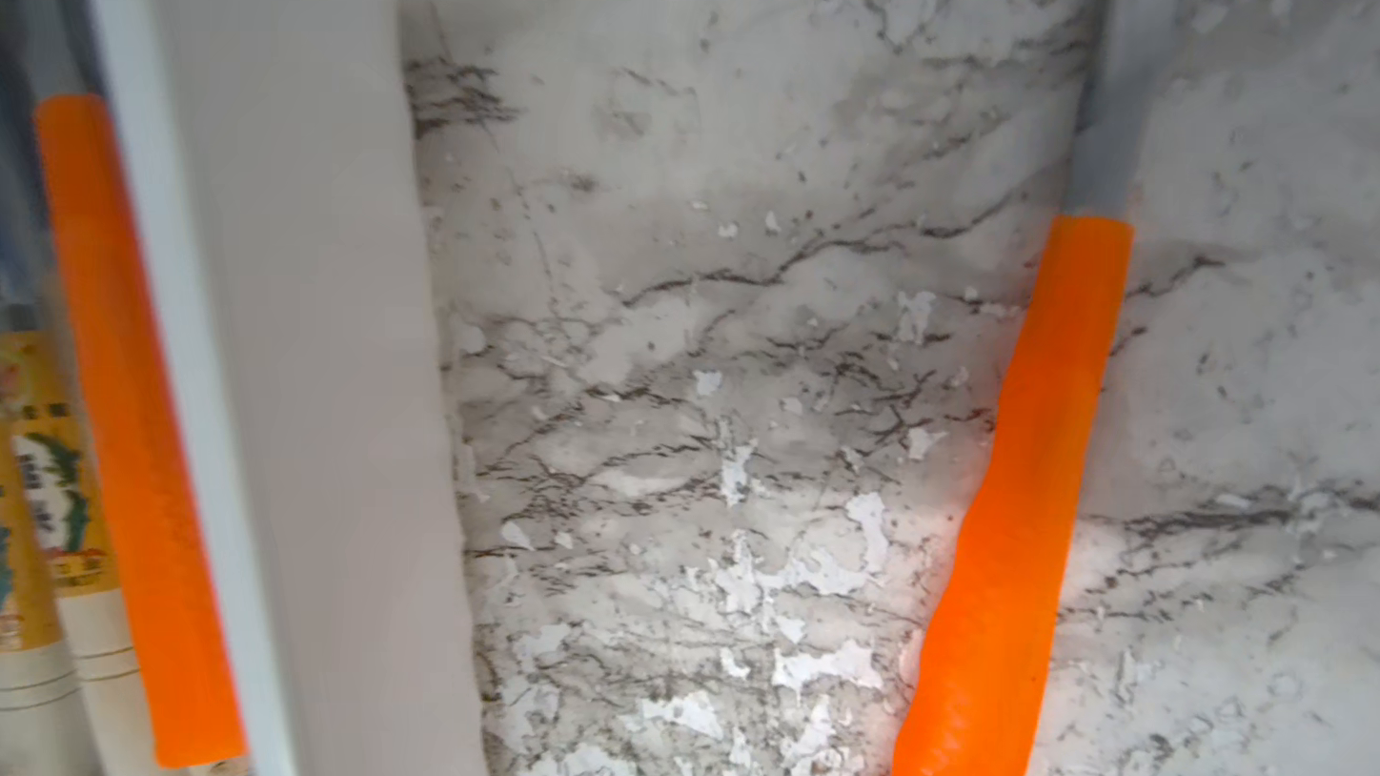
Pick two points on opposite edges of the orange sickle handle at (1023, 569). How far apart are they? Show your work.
True span ≈ 2.2 cm
Opposite edges: (956, 549), (1062, 581)
Apparent span = √((1062 − 956)² + (581 − 549)²) = 111 px
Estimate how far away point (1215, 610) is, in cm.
13.8
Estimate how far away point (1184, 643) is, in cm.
14.1
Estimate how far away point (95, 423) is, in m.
0.146
